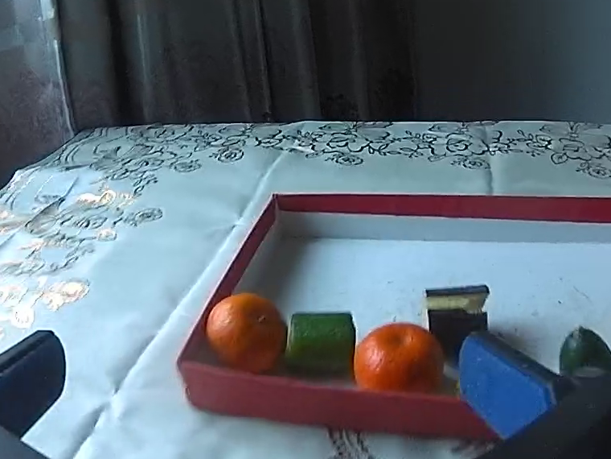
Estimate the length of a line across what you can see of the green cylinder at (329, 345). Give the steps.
True size ~ 3.4 cm
Endpoints: (287, 341), (354, 348)
Size in pixels = sqrt((354 - 287)**2 + (348 - 341)**2) = 67 px
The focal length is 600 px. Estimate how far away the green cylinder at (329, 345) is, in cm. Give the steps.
Distance = focal length * true size / size in pixels = 600 * 3.4 / 67 = 30.4 cm
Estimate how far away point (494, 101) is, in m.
1.245
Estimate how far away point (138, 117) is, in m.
0.811
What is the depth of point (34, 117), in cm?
76.9
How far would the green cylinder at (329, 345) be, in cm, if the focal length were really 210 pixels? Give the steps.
Distance = focal length * true size / size in pixels = 210 * 3.4 / 67 = 10.7 cm
